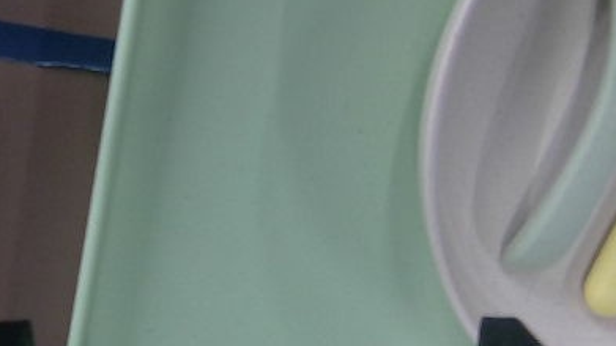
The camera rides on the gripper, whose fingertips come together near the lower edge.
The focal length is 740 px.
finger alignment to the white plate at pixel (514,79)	Right 0.082 m, up 0.047 m
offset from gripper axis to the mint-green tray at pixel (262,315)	Right 0.006 m, down 0.025 m
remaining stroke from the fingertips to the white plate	0.077 m
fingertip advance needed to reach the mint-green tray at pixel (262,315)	0.067 m
